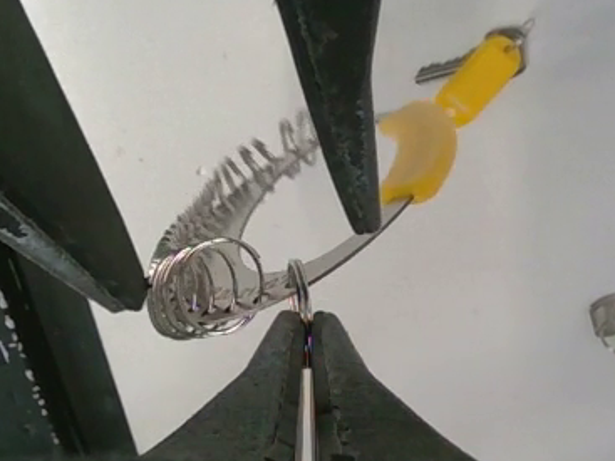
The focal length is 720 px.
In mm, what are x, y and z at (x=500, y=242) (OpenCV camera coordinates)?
(101, 6, 377)

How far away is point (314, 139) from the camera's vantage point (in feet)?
1.115

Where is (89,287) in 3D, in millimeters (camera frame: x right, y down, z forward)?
(-36, 9, 118)

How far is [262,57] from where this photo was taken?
1.054 ft

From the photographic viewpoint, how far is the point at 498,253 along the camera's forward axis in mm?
381

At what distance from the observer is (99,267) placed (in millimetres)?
116

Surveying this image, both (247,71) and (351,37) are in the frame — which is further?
(247,71)

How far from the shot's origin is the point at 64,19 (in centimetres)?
30.6

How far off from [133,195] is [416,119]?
13.9cm

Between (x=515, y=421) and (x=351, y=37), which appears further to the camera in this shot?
(x=515, y=421)

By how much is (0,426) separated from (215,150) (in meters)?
0.201

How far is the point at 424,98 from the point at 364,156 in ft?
0.791

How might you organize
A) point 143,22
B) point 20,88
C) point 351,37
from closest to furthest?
point 351,37 → point 20,88 → point 143,22

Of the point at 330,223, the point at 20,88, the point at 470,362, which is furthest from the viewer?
the point at 470,362

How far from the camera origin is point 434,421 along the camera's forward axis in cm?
43.3

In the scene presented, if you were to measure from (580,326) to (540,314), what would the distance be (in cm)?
2.8

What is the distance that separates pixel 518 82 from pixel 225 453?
0.297 m

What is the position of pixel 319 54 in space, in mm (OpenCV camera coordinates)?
(1, -22, 89)

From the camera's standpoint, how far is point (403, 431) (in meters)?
0.086

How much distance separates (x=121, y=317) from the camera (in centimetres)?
37.7

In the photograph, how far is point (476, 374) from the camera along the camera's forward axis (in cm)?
41.9

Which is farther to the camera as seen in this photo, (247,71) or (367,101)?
(247,71)

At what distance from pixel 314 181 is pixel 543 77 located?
0.119m
